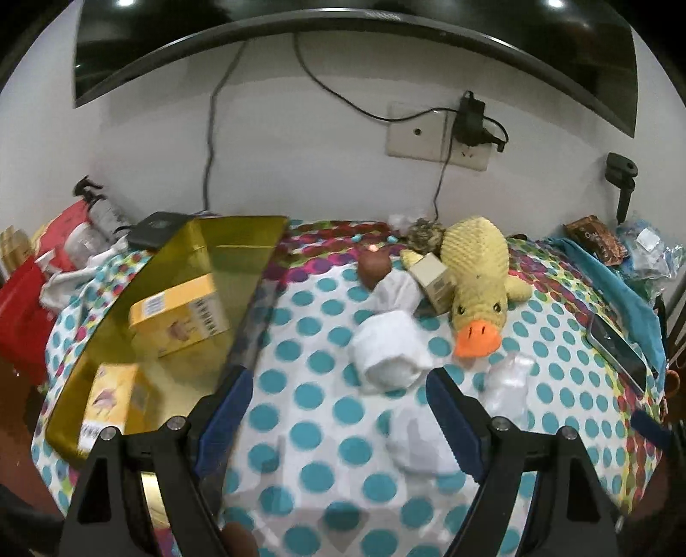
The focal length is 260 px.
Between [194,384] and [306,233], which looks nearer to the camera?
[194,384]

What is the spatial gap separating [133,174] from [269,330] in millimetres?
441

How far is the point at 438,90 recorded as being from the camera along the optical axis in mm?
274

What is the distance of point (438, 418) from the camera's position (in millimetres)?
92

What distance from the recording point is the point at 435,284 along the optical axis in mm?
234

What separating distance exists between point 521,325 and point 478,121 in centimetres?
27.3

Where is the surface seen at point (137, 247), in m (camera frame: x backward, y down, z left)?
(-0.343, -0.080, 0.337)

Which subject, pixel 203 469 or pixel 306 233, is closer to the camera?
pixel 203 469

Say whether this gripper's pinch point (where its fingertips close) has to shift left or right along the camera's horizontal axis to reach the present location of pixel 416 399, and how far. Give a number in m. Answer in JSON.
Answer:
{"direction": "right", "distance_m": 0.065}

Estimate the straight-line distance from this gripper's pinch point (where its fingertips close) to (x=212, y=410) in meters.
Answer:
0.069

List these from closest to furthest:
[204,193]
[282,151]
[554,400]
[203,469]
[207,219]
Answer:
[203,469] → [554,400] → [207,219] → [282,151] → [204,193]

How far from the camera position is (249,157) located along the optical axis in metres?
0.360

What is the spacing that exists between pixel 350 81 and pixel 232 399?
39.3cm

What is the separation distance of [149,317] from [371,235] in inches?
12.41

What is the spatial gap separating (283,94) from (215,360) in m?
0.359

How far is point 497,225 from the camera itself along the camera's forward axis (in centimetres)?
41.9

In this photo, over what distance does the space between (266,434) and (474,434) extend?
0.522 ft

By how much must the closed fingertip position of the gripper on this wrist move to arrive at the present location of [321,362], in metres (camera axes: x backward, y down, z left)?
(-0.097, 0.024, 0.015)

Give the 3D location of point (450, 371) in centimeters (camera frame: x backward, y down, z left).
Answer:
(-21.9, 7.0, -10.2)

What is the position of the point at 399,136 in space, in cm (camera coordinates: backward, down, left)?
(-32.9, -23.5, -9.0)

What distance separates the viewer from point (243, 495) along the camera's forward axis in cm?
13.6

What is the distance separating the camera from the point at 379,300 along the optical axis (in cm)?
23.3

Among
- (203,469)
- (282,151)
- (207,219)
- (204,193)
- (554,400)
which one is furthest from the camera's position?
(204,193)

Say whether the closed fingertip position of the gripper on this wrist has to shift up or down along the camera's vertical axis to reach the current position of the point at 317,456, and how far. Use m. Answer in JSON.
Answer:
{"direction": "down", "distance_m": 0.081}

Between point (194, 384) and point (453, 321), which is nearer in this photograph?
point (194, 384)

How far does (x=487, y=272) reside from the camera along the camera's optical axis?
0.245 m

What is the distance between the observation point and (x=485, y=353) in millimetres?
198
